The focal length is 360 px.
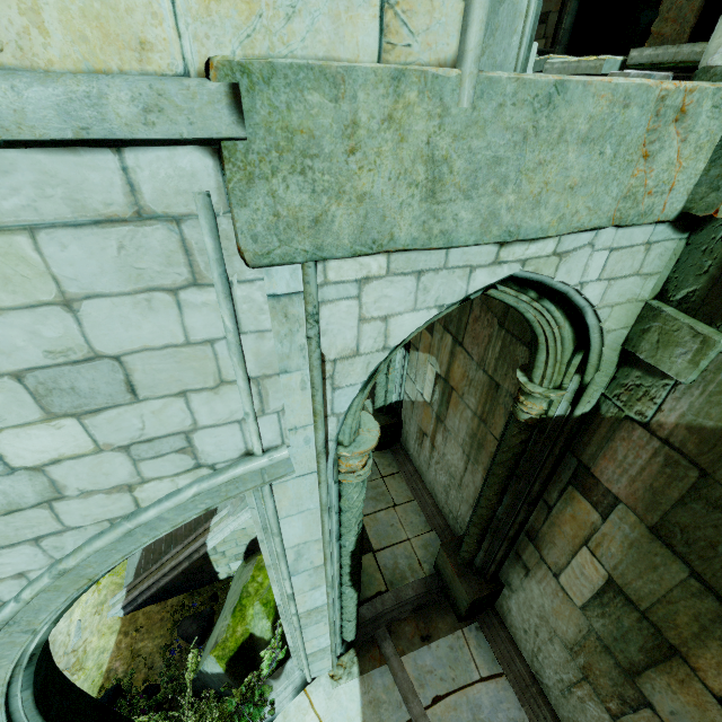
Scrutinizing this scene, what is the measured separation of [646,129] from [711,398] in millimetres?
2135

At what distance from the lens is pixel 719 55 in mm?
2256

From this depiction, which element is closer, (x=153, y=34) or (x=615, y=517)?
(x=153, y=34)

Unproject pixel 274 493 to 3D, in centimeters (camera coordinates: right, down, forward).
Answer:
(-66, 102, 277)

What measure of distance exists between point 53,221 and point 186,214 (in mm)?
467

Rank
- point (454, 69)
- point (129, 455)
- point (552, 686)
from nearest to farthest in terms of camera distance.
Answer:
1. point (454, 69)
2. point (129, 455)
3. point (552, 686)

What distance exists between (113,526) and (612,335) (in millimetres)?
4081

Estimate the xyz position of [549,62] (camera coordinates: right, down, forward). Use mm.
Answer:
(2445, -3862, 4672)

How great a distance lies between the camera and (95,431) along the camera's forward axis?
1919 mm

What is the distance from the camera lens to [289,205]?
5.20 feet

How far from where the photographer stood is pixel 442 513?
26.1 ft

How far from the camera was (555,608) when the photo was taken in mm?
5043

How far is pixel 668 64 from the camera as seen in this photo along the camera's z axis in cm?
350

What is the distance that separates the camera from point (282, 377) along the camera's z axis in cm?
216

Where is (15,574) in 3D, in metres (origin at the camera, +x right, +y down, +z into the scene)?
(-2.23, 1.38, 2.33)

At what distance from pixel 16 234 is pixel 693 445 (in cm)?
457

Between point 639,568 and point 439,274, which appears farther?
point 639,568

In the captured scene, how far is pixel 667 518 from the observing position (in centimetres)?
335

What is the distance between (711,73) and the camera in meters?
2.20

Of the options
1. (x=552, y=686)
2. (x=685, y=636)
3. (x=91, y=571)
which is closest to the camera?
(x=91, y=571)

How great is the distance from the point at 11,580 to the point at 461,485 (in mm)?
6277

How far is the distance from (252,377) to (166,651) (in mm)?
10586

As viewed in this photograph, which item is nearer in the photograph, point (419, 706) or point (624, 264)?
point (624, 264)
